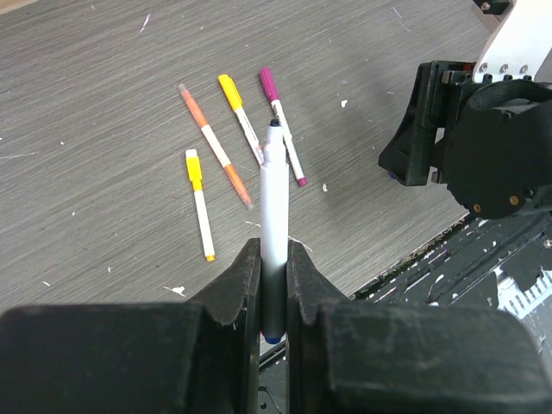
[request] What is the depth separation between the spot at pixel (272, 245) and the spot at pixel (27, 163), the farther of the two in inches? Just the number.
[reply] 8.5
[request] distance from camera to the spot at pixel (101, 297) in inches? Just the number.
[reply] 12.7
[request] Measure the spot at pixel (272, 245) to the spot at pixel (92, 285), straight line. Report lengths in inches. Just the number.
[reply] 11.1
